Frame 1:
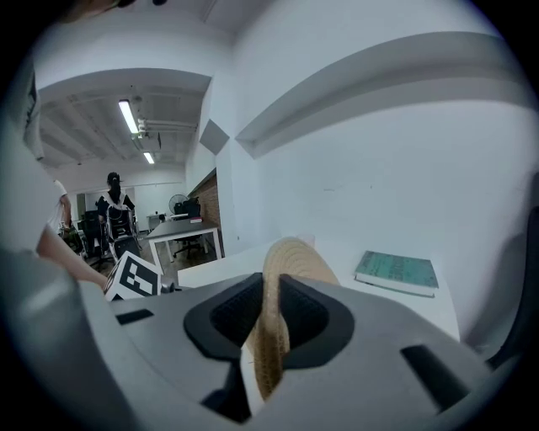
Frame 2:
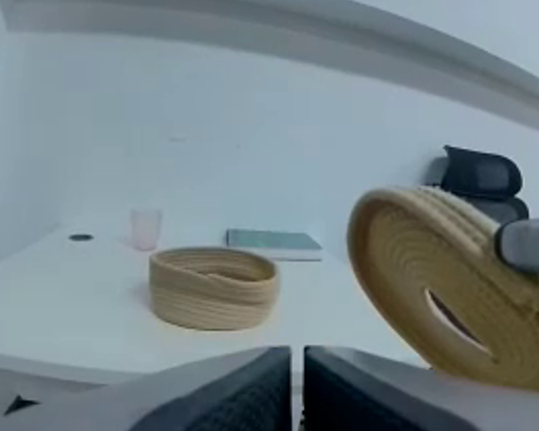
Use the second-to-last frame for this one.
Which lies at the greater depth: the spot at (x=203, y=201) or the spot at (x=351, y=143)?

spot at (x=203, y=201)

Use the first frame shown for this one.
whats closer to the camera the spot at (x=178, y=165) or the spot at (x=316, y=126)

spot at (x=316, y=126)

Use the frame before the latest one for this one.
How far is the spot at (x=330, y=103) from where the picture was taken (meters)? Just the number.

0.430

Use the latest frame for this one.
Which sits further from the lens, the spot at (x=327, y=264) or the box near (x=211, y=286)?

spot at (x=327, y=264)

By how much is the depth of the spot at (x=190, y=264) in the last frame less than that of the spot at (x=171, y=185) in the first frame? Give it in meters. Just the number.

4.150

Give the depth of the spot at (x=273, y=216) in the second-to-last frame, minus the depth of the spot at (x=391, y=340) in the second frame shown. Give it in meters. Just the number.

0.397

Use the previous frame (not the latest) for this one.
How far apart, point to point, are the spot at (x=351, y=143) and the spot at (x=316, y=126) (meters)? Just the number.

0.194

